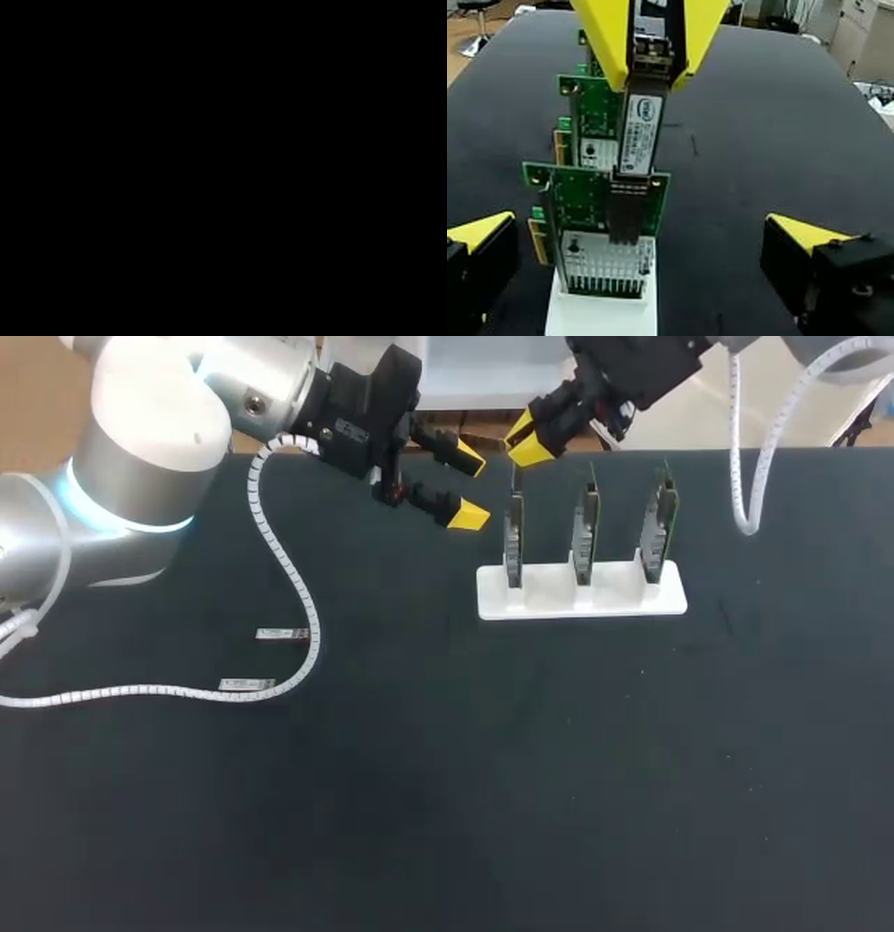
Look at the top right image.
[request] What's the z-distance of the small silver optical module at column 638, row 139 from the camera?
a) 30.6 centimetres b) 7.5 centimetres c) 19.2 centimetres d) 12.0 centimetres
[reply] d
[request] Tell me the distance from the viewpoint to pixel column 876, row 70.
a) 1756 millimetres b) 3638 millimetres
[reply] a
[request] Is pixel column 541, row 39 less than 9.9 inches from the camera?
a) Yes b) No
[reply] b
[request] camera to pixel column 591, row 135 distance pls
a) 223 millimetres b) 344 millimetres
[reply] a
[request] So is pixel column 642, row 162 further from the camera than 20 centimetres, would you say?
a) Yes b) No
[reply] b
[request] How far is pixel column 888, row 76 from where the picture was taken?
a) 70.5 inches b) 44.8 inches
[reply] a
